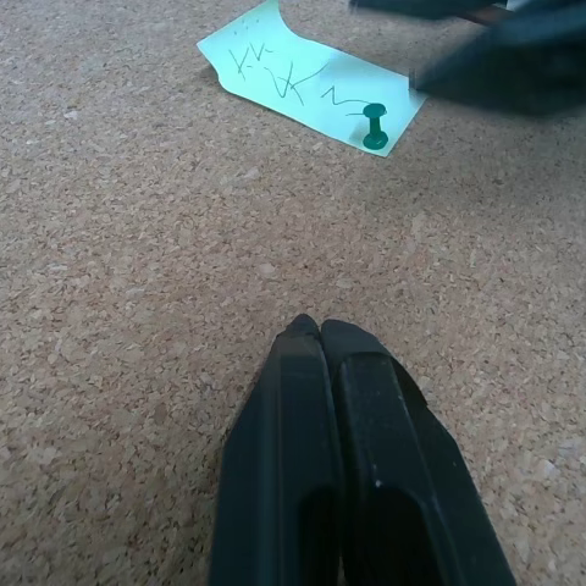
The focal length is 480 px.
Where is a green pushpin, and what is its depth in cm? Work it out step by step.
Location: (377, 126)
Endpoints: (374, 103), (376, 149)
Size in the image = √((376 - 374)² + (149 - 103)²) = 46 px
True size ≈ 1.4 cm
Distance = focal length · true size / size in the image = 480 · 1.4 / 46 = 14.6 cm
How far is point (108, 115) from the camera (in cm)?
14.9
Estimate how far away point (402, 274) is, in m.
0.121
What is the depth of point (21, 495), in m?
0.083
